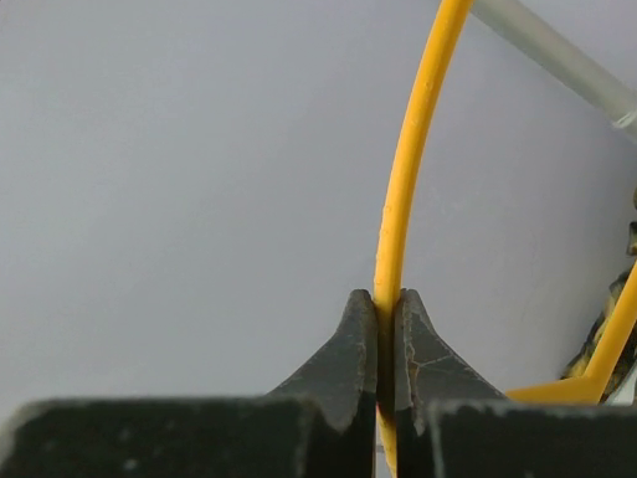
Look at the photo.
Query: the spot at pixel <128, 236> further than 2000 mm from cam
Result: Nope.
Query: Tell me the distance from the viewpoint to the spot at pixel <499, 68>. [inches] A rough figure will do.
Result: 28 in.
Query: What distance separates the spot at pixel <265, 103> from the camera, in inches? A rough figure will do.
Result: 28 in.
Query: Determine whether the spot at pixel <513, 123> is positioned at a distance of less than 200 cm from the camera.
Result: Yep.
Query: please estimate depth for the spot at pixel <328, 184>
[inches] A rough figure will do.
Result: 28 in.
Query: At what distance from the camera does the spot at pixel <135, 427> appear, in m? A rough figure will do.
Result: 0.04 m.
